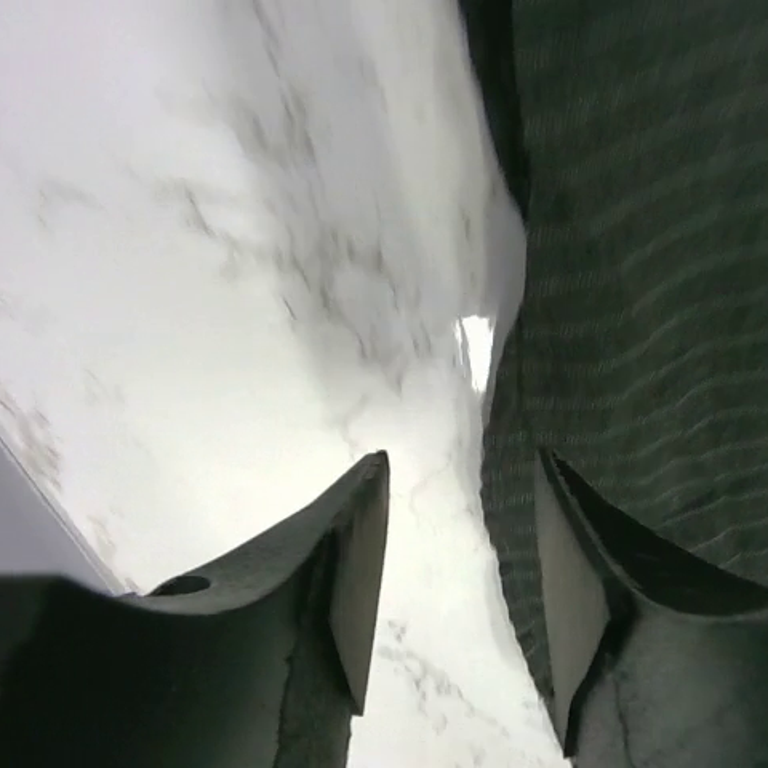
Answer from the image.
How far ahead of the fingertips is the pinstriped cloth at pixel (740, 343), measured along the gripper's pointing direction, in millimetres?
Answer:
Looks like 35 millimetres.
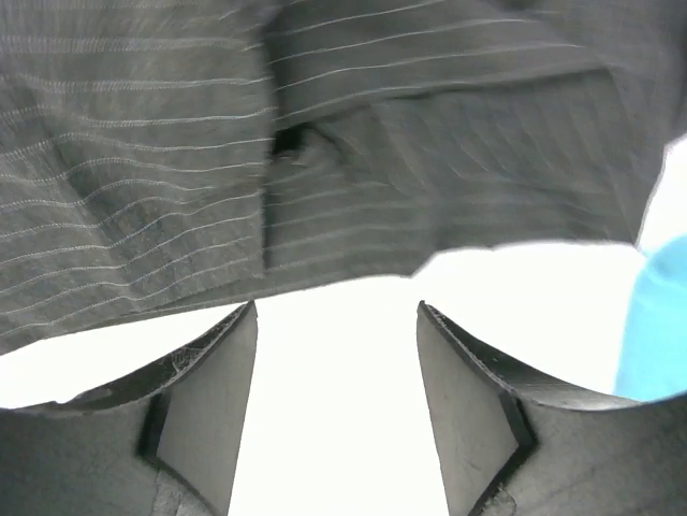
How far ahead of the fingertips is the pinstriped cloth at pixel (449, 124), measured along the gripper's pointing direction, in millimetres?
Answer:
Looks like 116 millimetres.
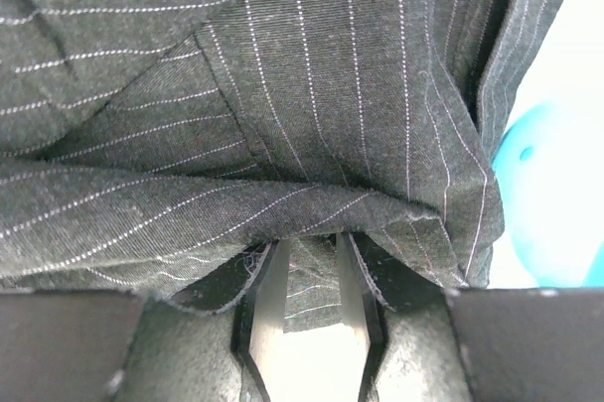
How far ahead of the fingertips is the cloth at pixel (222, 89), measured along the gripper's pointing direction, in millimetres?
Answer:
Looks like 9 millimetres.
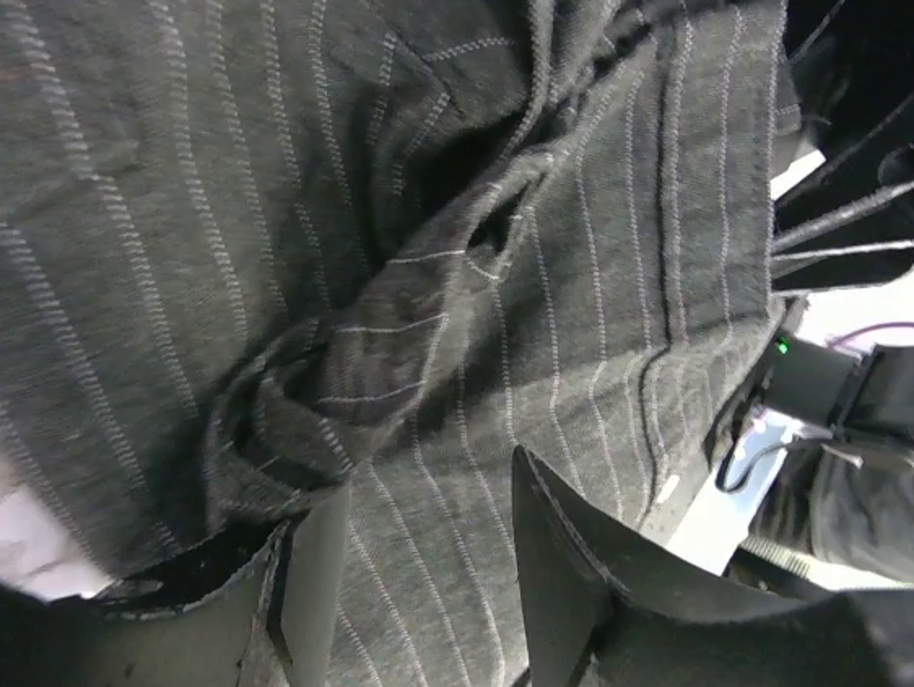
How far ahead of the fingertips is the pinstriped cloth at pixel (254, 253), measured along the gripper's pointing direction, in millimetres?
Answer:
Looks like 8 millimetres.
